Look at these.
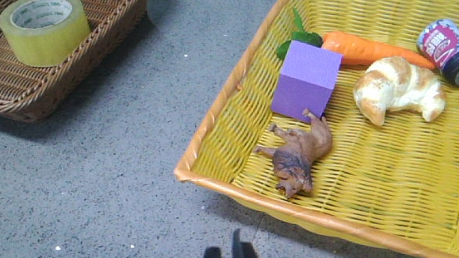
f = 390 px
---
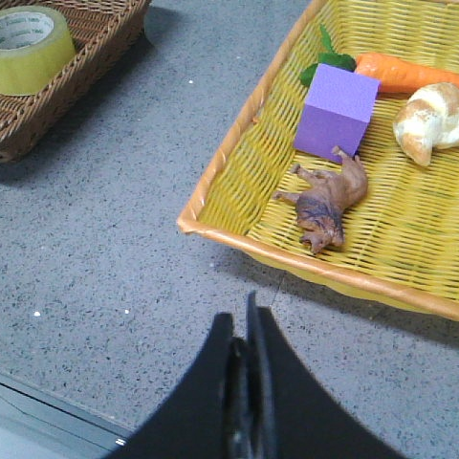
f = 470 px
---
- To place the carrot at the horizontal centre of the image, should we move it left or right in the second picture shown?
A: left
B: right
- A
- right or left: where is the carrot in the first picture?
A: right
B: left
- A
